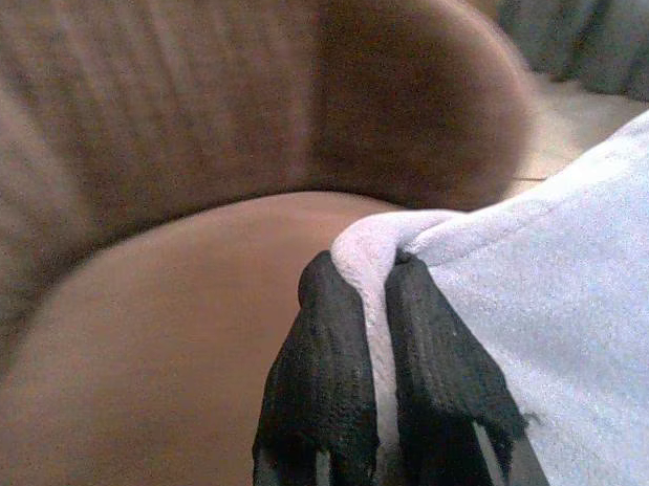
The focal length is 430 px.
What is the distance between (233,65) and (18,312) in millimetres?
394

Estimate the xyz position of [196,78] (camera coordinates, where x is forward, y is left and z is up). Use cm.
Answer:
(57.2, 16.8, 21.7)

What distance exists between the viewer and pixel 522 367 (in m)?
0.091

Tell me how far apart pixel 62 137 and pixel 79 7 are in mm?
148

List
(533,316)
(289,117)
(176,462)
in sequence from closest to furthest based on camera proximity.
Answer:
(533,316) → (176,462) → (289,117)

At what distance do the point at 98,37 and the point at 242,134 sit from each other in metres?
0.206

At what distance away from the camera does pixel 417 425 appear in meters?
0.061

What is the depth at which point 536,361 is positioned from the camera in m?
0.093

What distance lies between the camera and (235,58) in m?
0.590

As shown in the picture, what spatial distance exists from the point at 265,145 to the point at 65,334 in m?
0.361

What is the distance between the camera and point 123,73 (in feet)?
1.722

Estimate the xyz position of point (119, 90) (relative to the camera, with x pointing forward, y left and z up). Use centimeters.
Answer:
(52.4, 24.6, 18.3)

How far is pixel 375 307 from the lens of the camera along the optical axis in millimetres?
77

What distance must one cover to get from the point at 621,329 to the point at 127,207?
0.584 m

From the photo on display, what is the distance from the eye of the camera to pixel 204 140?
23.71 inches

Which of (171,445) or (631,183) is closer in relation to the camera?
(631,183)

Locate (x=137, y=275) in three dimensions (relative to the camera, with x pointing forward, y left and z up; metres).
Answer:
(0.516, 0.220, -0.039)

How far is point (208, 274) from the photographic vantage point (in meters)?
0.506

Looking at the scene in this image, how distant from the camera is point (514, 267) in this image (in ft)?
0.332

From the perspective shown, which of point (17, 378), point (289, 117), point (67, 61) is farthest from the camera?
point (289, 117)

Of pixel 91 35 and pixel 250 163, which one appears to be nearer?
pixel 91 35

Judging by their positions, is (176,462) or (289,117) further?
(289,117)

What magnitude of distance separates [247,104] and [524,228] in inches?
22.26
